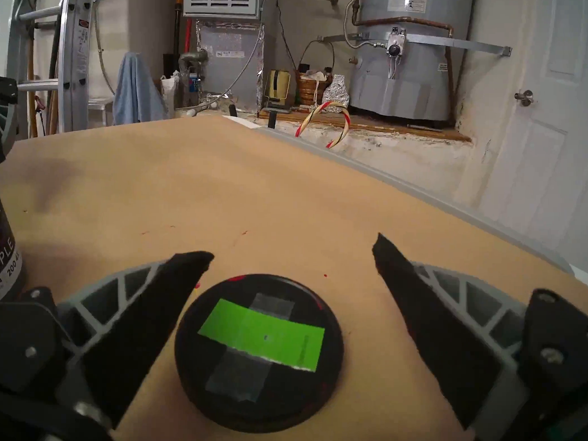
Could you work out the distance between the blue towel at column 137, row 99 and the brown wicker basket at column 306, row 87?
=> 90.7 cm
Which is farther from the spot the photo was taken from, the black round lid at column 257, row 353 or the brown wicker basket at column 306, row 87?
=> The brown wicker basket
